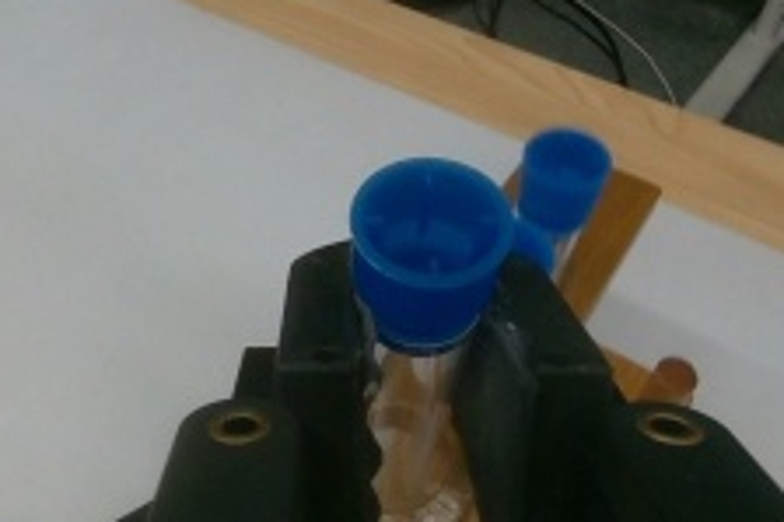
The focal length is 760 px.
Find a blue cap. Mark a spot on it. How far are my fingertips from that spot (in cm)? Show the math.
Where the fingertips would meet: at (395, 313), depth ~ 11.2 cm
Blue cap: at (432, 211), depth ~ 8.3 cm
Forward = object depth - fingertip depth = 8.3 - 11.2 = -2.9 cm
Right of the fingertips ~ 0.2 cm
Down from the fingertips ~ -1.3 cm
Straight-line distance = sqrt(forward**2 + right**2 + down**2) = sqrt((-2.9)**2 + 0.2**2 + (-1.3)**2) = 3.2 cm
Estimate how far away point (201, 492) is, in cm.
6.2
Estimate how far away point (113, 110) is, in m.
0.36
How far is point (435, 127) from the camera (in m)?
0.35
